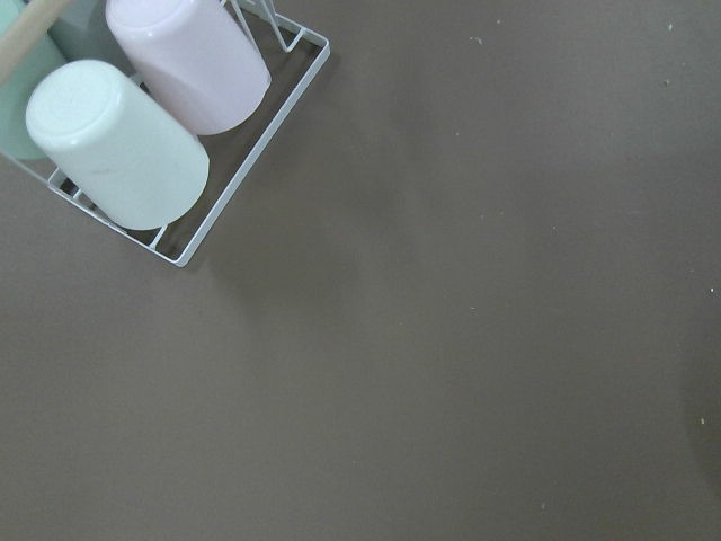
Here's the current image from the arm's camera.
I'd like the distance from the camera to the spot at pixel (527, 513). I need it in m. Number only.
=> 0.362
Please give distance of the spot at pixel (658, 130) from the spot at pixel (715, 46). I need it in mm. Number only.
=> 98
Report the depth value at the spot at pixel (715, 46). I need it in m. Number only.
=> 0.442
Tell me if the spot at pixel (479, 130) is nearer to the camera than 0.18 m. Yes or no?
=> No.
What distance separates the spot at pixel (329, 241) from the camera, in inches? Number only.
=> 16.3
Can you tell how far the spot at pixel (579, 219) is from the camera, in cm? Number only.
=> 41.0
